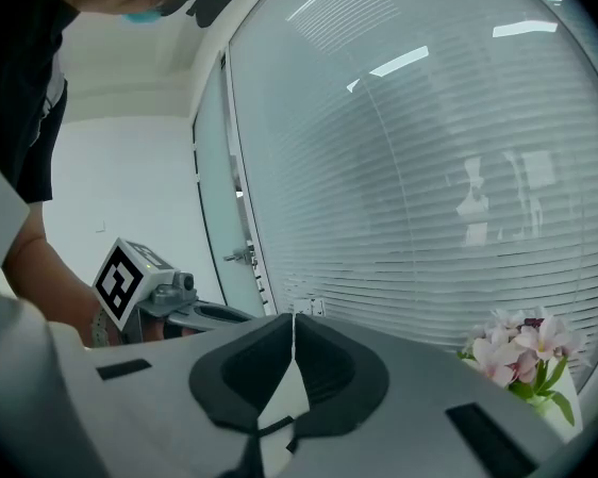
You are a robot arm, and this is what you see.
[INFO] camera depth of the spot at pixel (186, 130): 122 cm
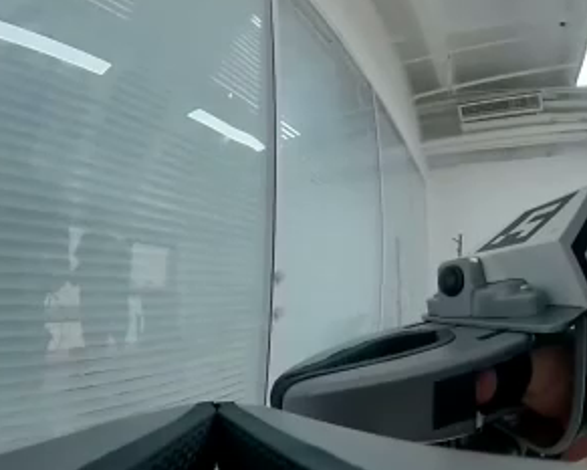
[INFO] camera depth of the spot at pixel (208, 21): 67 cm
